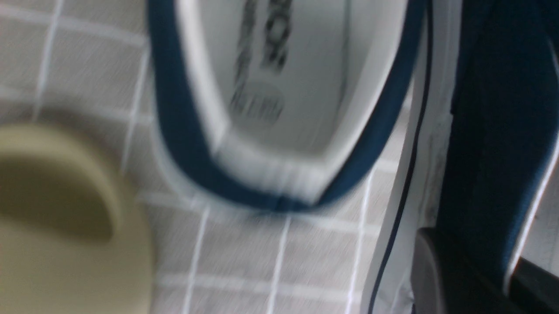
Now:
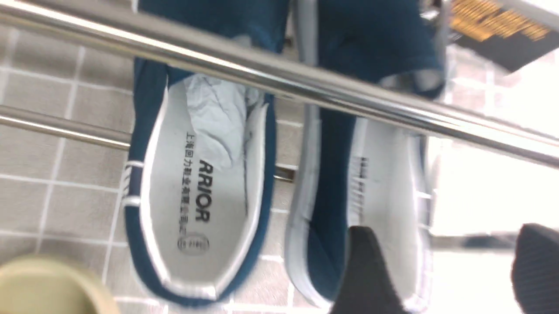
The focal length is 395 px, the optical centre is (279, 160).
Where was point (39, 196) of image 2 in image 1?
[36, 40]
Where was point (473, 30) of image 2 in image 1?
out of view
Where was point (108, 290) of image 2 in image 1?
[130, 177]
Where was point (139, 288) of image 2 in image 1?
[172, 181]
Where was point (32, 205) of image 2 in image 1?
[26, 54]
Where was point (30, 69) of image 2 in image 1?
out of view
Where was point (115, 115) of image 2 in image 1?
out of view
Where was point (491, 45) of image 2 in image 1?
out of view
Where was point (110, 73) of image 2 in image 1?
out of view
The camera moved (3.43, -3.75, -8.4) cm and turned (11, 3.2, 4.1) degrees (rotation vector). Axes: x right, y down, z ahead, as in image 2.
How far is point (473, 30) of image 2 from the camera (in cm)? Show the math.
Same point in image 1: out of view, so can't triangulate
Depth ~ 38.7 cm
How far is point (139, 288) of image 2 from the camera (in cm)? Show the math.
Same point in image 1: (172, 181)
Lens distortion: small
With the camera's turn undone = (172, 181) rotated by (-11, -3.2, -4.1) degrees = (149, 269)
Shift in y = 269 - 288 = -19 px
Pixels from centre = 269 - 160 = 109 px
Depth = (focal length * move down - pixels from centre * move ahead) / shift = (395 * (-3.75) - 109 * (-8.4)) / (-19) = (-1481.25 - (-915.6)) / (-19) = -565.65 / (-19) = 29.8 cm
